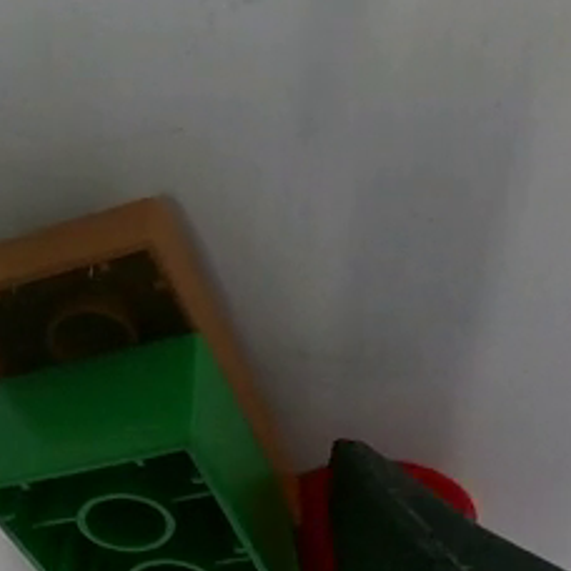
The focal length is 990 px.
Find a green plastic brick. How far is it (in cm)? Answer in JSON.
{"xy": [123, 469], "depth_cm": 12.7}
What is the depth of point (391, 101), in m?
0.120
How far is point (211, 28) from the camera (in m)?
0.115
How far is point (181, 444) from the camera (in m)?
0.118
